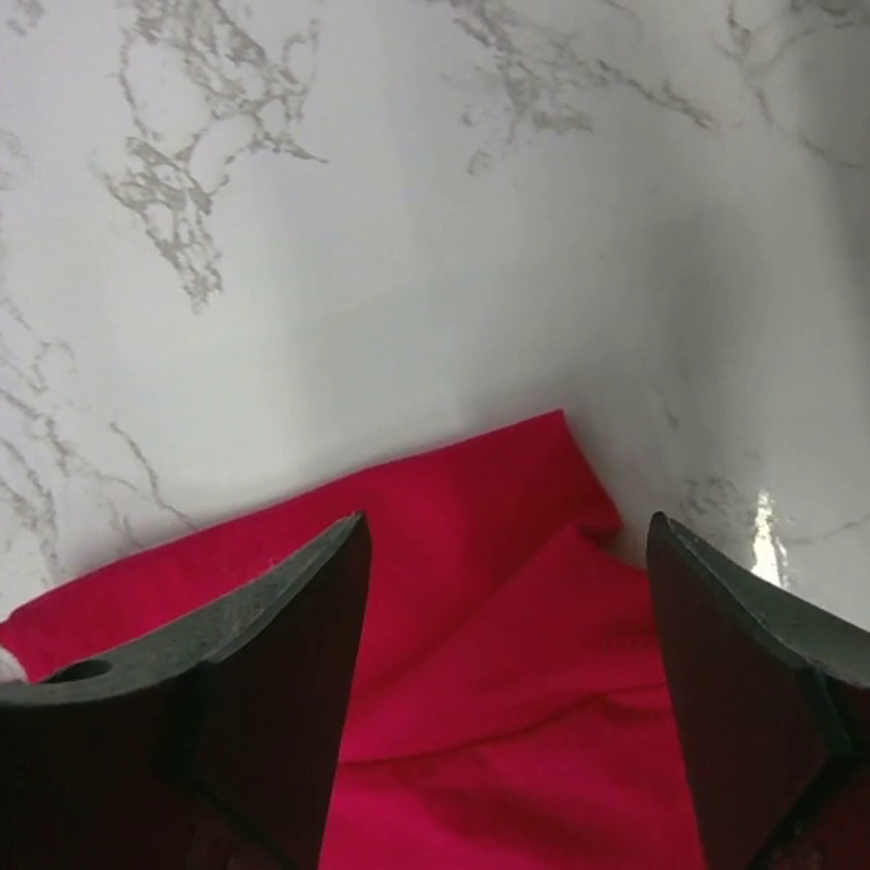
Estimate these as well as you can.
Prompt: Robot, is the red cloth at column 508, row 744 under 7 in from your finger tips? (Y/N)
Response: Y

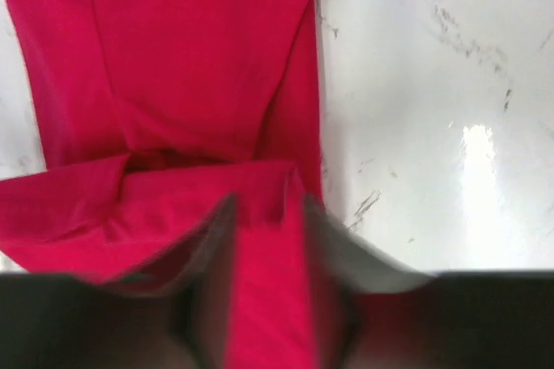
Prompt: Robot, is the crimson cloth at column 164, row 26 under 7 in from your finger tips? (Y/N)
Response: Y

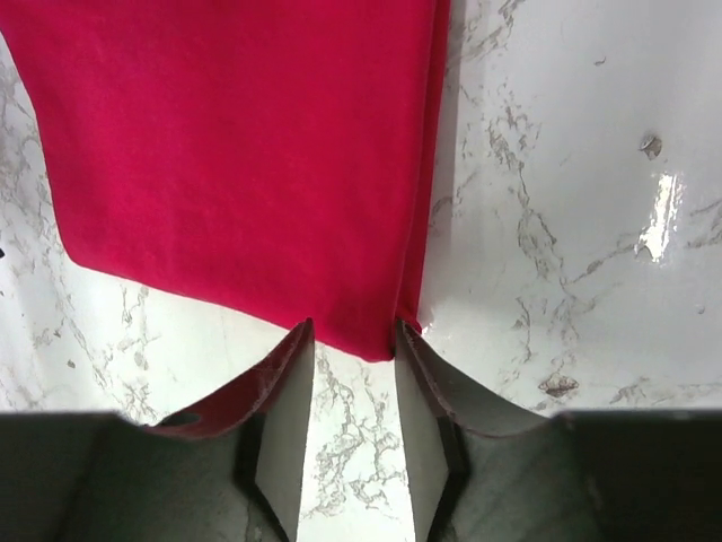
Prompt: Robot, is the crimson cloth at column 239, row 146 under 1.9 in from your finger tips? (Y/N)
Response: N

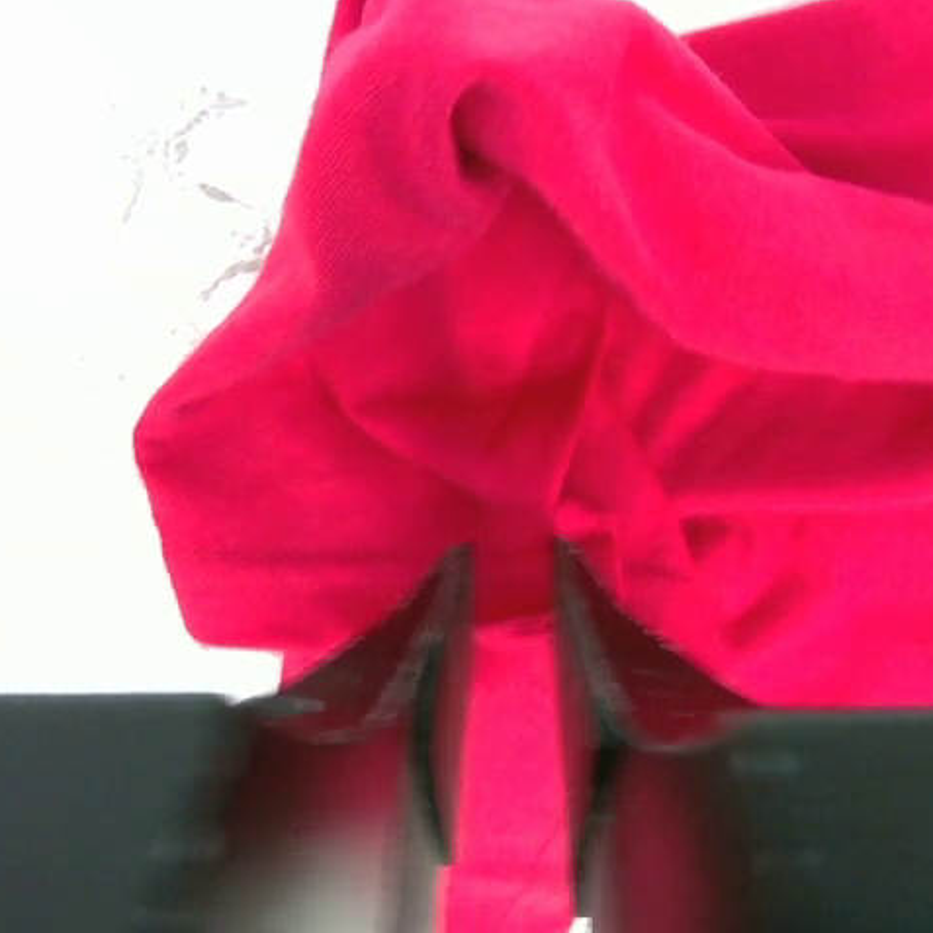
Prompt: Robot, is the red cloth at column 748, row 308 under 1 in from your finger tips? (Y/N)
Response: N

